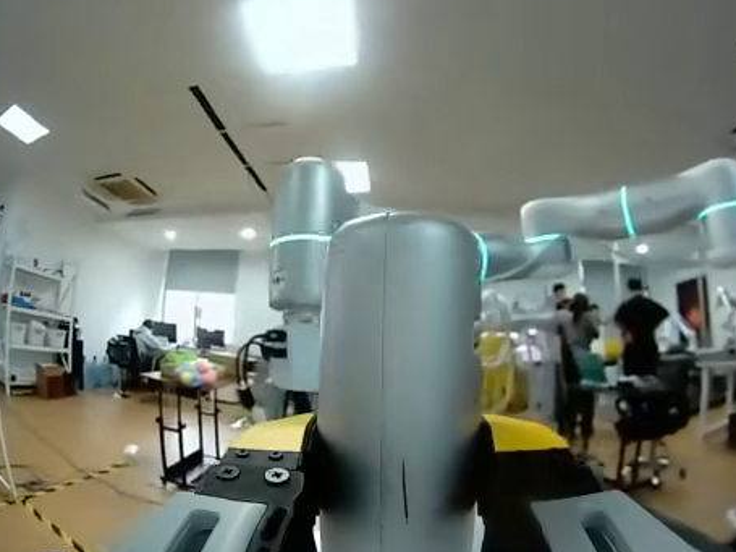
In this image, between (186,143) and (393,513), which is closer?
(393,513)

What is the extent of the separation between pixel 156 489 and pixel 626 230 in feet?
8.357

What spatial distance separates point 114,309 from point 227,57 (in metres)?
4.357

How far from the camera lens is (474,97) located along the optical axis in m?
2.092

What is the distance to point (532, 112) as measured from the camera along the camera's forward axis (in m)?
2.148

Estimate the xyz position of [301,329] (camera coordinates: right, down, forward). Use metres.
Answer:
(-0.074, 0.059, 0.374)

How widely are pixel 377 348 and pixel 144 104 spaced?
2922 mm

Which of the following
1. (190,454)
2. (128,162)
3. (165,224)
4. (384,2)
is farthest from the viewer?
(165,224)

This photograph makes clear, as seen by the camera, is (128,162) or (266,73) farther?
(128,162)

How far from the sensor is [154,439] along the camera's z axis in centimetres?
244.5

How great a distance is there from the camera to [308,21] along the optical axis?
1408 mm

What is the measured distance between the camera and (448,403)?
7.9cm

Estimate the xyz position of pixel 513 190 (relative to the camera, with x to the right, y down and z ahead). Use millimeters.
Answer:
(1559, -933, 3386)

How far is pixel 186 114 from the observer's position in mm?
2215

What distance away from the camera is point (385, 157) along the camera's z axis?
2970mm

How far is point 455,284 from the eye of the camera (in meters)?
0.084

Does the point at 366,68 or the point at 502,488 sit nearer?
the point at 502,488

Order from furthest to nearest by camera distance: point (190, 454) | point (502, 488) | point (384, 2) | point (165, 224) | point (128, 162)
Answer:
point (165, 224), point (128, 162), point (190, 454), point (384, 2), point (502, 488)

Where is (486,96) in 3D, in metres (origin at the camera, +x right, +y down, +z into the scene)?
(0.800, -1.266, 2.061)

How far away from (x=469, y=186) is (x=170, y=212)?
12.607 ft

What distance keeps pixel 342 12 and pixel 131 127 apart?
6.890 ft

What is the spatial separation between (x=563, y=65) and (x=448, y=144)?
1.249m

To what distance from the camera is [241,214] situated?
4.222 meters
